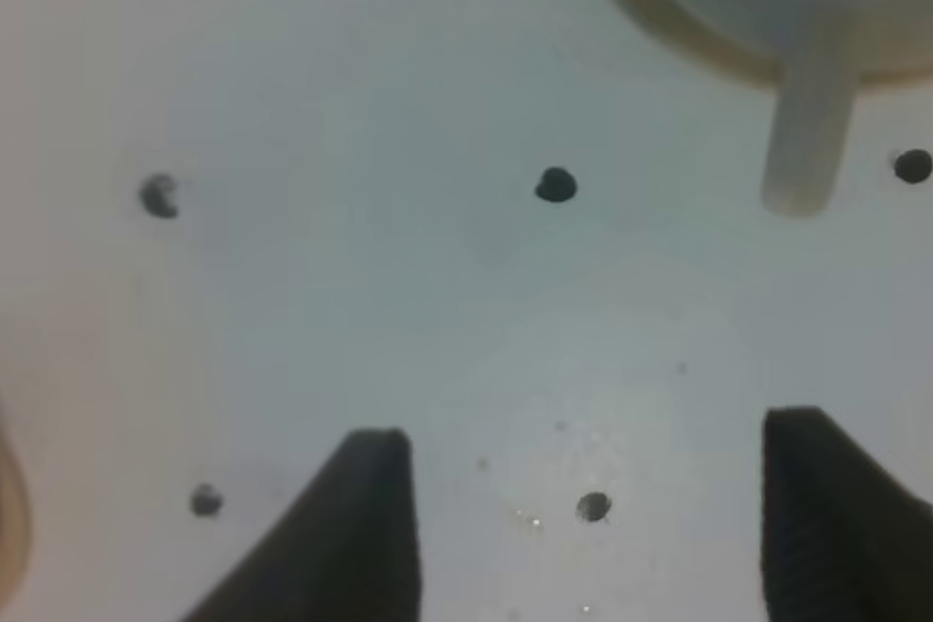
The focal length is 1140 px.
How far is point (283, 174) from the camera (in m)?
0.24
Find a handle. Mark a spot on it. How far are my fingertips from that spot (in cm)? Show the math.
Where the fingertips would meet: pixel (557, 467), depth ~ 12.0 cm
Handle: pixel (820, 74), depth ~ 16.4 cm
Ahead = object depth - fingertip depth = 16.4 - 12.0 = 4.4 cm
Right of the fingertips ~ 3.8 cm
Down from the fingertips ~ -4.5 cm
Straight-line distance = sqrt(ahead**2 + right**2 + down**2) = sqrt(4.4**2 + 3.8**2 + (-4.5)**2) = 7.4 cm
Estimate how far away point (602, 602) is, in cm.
24.9
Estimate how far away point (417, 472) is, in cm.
25.1
